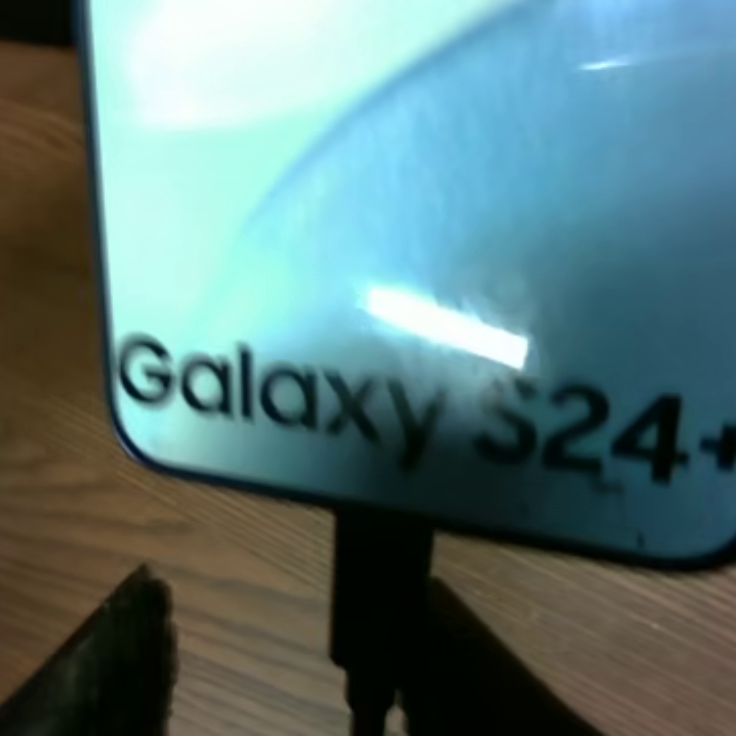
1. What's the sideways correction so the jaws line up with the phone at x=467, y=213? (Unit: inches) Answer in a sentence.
To line the gripper up with the phone at x=467, y=213, it needs to move 0.6 in right.
